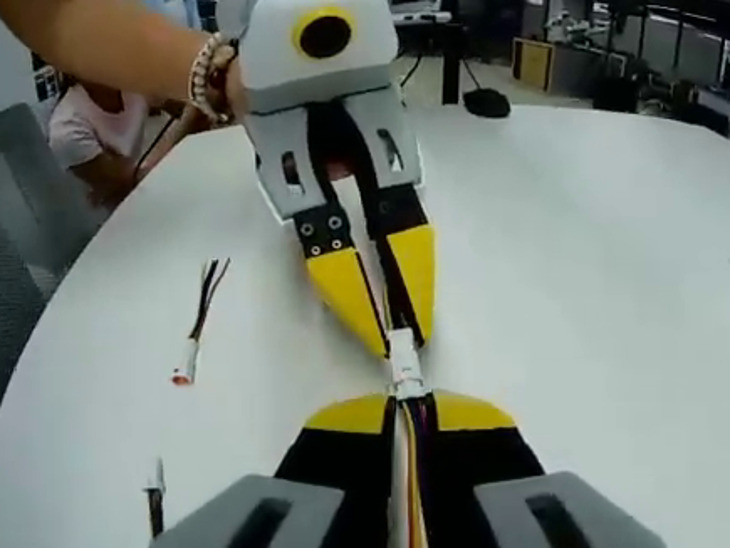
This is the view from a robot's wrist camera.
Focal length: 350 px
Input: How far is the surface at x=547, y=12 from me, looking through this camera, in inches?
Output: Somewhere near 147.3 in.
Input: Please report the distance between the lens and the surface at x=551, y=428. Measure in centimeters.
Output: 12.6 cm.
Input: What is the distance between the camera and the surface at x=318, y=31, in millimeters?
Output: Somewhere near 122 mm.
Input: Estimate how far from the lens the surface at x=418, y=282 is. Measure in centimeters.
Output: The depth is 14.6 cm.
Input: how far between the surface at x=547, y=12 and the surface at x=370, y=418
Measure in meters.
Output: That's roughly 6.062 m.
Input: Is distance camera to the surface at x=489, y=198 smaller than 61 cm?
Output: Yes.
